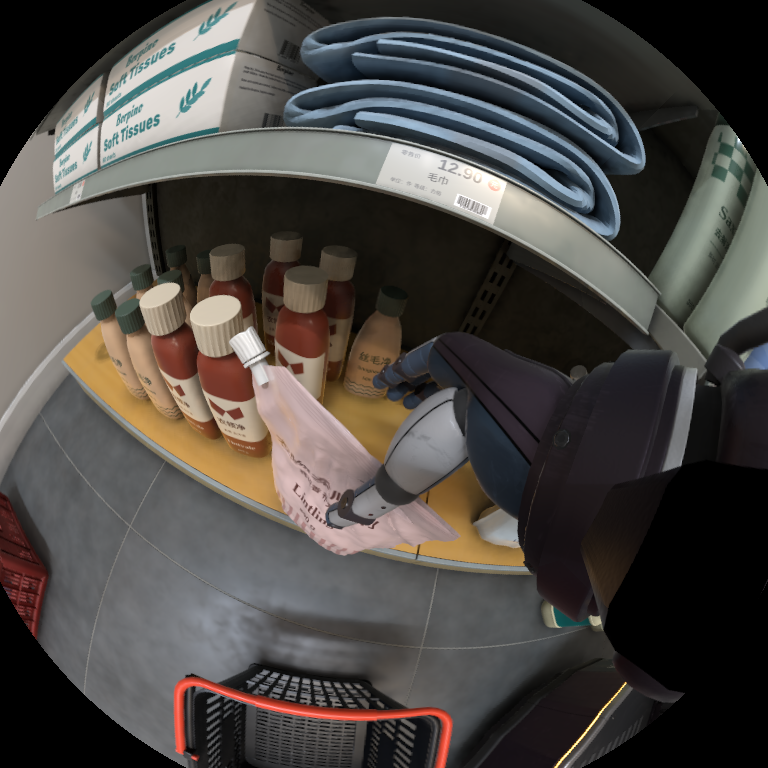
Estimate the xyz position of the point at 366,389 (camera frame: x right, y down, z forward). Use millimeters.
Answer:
(-29, 9, 435)

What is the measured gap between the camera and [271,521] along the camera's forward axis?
1.252 ft

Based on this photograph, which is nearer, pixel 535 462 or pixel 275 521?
pixel 535 462

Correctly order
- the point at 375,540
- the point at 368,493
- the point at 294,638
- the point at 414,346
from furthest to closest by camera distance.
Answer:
the point at 414,346 → the point at 294,638 → the point at 375,540 → the point at 368,493

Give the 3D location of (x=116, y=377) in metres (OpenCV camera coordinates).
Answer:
(-0.531, -0.013, 0.321)

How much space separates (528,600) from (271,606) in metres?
0.505

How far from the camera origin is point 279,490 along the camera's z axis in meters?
0.238

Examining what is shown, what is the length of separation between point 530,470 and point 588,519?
0.019m

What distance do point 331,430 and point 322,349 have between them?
0.193 meters

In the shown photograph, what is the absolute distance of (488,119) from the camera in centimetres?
8.1

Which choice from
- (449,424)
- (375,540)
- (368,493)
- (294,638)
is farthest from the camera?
(294,638)

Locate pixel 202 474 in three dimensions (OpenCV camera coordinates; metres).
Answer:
(-0.256, 0.128, 0.290)

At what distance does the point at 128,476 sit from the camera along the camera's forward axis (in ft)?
1.049

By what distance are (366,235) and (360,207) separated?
0.056 metres

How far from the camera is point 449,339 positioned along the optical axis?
104 millimetres

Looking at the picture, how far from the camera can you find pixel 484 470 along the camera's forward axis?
2.45 inches

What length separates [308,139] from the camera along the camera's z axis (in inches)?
3.22

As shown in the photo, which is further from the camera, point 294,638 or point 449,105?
point 294,638

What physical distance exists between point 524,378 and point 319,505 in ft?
0.644

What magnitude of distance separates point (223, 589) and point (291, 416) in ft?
1.321

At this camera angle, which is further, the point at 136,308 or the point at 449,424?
the point at 136,308

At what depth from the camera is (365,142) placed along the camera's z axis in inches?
3.22

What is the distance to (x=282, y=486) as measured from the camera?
0.748 ft
